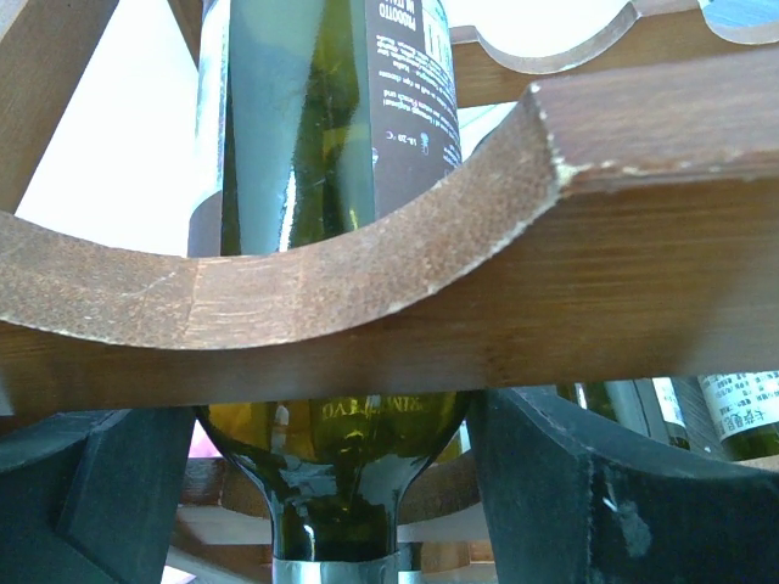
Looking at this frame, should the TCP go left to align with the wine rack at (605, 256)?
No.
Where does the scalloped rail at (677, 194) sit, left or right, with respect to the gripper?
Right.
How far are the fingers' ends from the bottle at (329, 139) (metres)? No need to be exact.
0.07 m.
